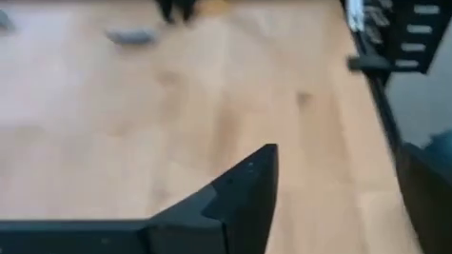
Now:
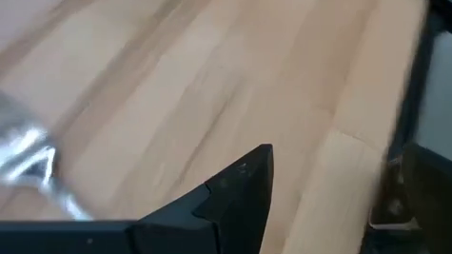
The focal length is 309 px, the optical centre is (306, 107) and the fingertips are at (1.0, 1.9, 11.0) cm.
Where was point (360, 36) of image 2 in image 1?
[339, 122]
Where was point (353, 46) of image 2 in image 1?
[338, 131]
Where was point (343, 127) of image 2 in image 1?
[364, 187]
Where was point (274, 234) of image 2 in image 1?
out of view
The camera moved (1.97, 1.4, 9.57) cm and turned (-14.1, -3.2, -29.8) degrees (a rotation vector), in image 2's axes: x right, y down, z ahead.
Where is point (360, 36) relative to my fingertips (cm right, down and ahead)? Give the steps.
Match in image 1: (339, 122)
Lens distortion: small
With the camera's turn undone = (339, 122) rotated by (14.1, 3.2, 29.8) degrees = (364, 68)
Shift in y = 68 − 36 = 32 px
Pixels from centre = 68 − 107 = -39 px
Depth = (focal length × move down − pixels from centre × move ahead) ÷ shift = (309 × 1.4 − (-39) × 9.57) ÷ 32 = (432.6 − (-373.23)) ÷ 32 = 805.83 ÷ 32 = 25.2 cm
Right of the camera = (x − centre x) × depth ÷ focal length = (360 − 306) × 25.2 ÷ 309 = 4.4 cm
Down from the camera = (y − centre y) × depth ÷ focal length = (36 − 107) × 25.2 ÷ 309 = -5.8 cm
From the fingertips = (right, down, depth) − fingertips = (4.4, -5.8, 25.2) − (1.0, 1.9, 11.0) = (3.4, -7.7, 14.2) cm
Is that point where the fingertips would close? no
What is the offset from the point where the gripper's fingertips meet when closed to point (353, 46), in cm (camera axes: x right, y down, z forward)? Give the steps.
Match in image 1: (338, 131)
Lens distortion: small
With the camera's turn undone = (338, 131) rotated by (14.1, 3.2, 29.8) degrees = (358, 75)
Shift in y = 75 − 46 = 29 px
Pixels from centre = 75 − 107 = -32 px
Depth = (focal length × move down − pixels from centre × move ahead) ÷ shift = (309 × 1.4 − (-32) × 9.57) ÷ 29 = (432.6 − (-306.24)) ÷ 29 = 738.84 ÷ 29 = 25.5 cm
Right of the camera = (x − centre x) × depth ÷ focal length = (353 − 306) × 25.5 ÷ 309 = 3.9 cm
Down from the camera = (y − centre y) × depth ÷ focal length = (46 − 107) × 25.5 ÷ 309 = -5.0 cm
From the fingertips = (right, down, depth) − fingertips = (3.9, -5.0, 25.5) − (1.0, 1.9, 11.0) = (2.9, -6.9, 14.5) cm
Is that point where the fingertips would close? no
